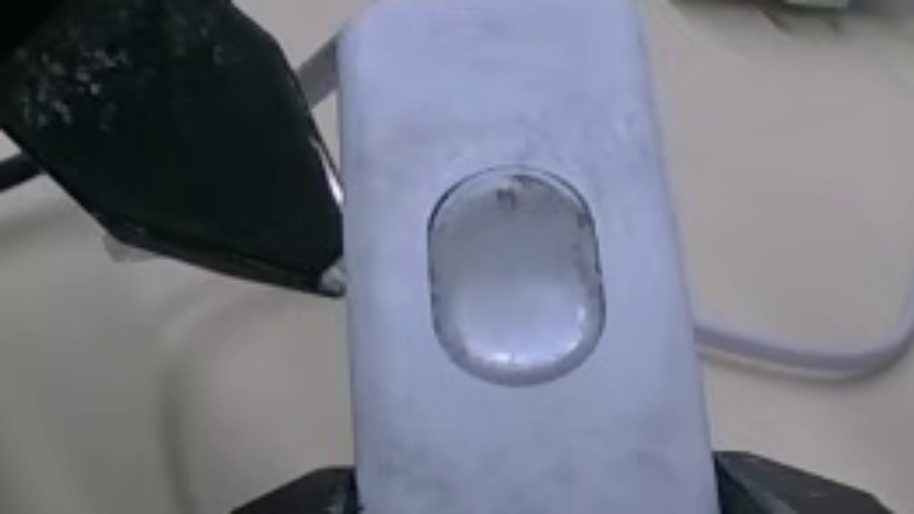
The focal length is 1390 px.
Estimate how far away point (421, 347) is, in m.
0.097
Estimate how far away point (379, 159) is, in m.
0.102
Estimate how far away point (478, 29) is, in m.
0.106
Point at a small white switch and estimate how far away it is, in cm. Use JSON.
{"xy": [520, 365], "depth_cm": 9.6}
